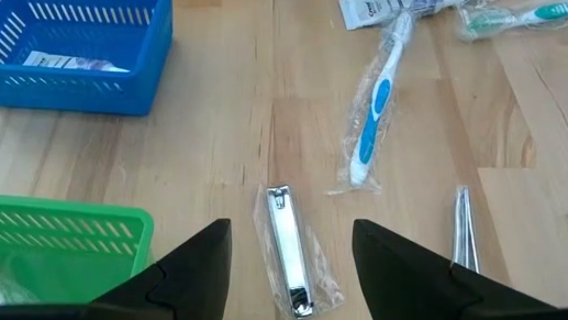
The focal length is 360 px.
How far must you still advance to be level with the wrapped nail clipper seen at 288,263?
~3.2 in
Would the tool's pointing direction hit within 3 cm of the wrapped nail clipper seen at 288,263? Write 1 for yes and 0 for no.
0
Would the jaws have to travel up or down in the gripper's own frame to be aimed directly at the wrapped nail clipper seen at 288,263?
down
